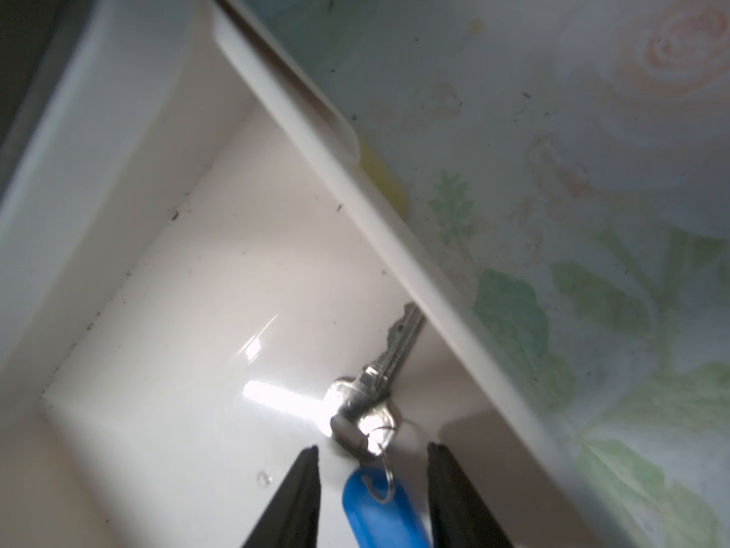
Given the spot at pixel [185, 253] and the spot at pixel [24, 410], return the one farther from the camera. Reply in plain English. The spot at pixel [24, 410].
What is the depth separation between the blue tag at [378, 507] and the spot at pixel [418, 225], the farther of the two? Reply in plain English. Depth difference is 7.1 cm.
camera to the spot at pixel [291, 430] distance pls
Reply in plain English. The depth is 10.8 cm.
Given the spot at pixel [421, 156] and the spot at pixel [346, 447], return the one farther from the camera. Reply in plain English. The spot at pixel [421, 156] sits farther back.
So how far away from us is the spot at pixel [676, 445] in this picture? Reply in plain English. 13.4 cm.
